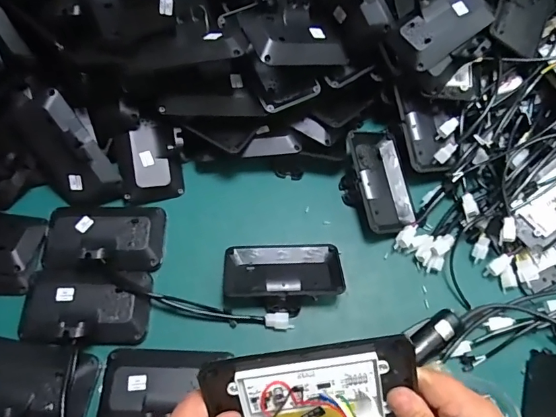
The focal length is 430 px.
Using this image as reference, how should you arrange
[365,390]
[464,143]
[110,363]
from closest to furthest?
[365,390], [110,363], [464,143]

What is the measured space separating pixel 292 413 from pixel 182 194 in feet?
1.273

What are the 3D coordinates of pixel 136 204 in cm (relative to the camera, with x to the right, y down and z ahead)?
(-20.5, -0.5, 62.1)

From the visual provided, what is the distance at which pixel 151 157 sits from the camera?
24.27 inches

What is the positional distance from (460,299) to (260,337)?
0.278 m

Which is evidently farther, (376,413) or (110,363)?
(110,363)

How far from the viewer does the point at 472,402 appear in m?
0.305

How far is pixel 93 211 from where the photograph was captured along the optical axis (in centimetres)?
61.2

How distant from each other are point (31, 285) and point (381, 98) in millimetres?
565

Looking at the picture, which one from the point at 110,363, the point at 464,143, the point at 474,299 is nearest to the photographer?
the point at 110,363

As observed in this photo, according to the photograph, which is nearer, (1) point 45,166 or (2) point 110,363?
(2) point 110,363

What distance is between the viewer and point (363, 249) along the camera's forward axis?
619mm

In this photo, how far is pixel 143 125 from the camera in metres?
0.621

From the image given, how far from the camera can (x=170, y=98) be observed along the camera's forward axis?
57.9 centimetres

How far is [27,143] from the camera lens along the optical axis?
0.582m

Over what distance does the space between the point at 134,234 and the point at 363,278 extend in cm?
32.3

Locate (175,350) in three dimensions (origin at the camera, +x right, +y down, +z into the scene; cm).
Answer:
(-13.3, 18.4, 55.4)

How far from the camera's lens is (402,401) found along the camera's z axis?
32.1cm

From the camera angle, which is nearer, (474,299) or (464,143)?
(474,299)

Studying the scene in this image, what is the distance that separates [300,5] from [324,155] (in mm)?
208

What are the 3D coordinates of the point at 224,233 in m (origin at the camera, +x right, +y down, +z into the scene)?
(-0.079, 0.037, 0.629)

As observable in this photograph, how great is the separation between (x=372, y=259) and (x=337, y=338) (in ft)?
0.409

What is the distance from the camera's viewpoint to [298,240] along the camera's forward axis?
0.623 m
